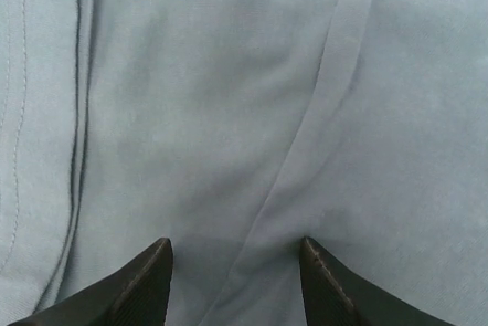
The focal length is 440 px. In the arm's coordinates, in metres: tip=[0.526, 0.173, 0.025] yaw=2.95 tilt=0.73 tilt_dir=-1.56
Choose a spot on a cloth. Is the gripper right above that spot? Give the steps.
Cloth: pixel (234, 90)
Spot straight below the gripper: (235, 246)
Offset right in the picture ≈ 0.001 m
Offset up in the picture ≈ 0.052 m
Picture right, in the arm's axes = (cos(yaw), sin(yaw)) = (cos(2.95), sin(2.95)) = (-0.982, 0.190)
Picture up, in the arm's axes = (-sin(yaw), cos(yaw)) = (-0.190, -0.982)
Move = offset right * picture right + offset up * picture up = 0.001 * (-0.982, 0.190) + 0.052 * (-0.190, -0.982) = (-0.011, -0.051) m
Goal = tip + move = (0.526, 0.173) + (-0.011, -0.051) = (0.515, 0.122) m
Length of the move = sqrt((-0.011)^2 + (-0.051)^2) = 0.052 m
Lined up (within 0.02 m)? 0.052 >= 0.02, so no
